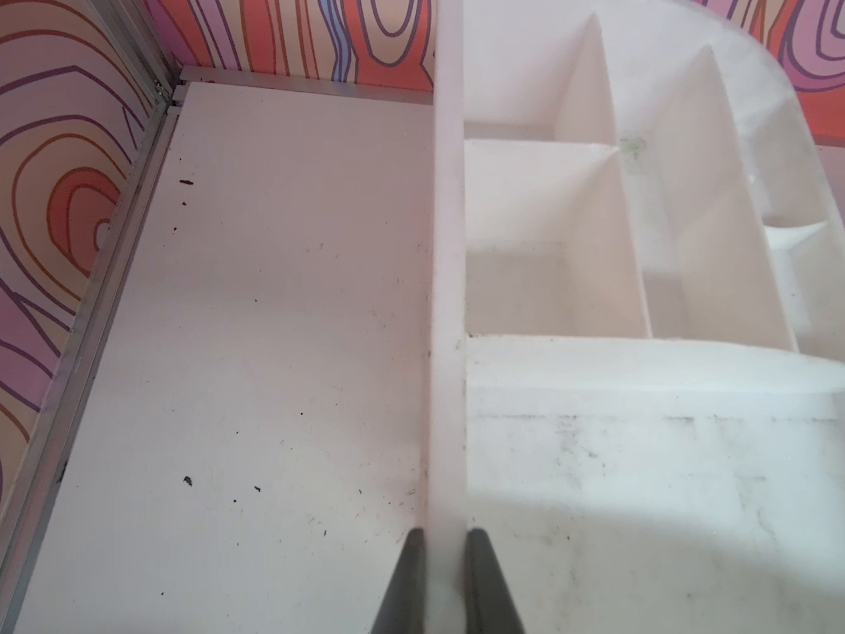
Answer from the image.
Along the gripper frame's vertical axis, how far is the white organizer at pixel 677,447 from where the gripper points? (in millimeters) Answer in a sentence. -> The up/down offset of the white organizer at pixel 677,447 from the tool axis, in gripper coordinates, is 21 millimeters down.
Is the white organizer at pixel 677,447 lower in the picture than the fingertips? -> No.
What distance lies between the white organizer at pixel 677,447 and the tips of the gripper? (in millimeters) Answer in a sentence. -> The gap from the gripper tips to the white organizer at pixel 677,447 is around 106 millimeters.
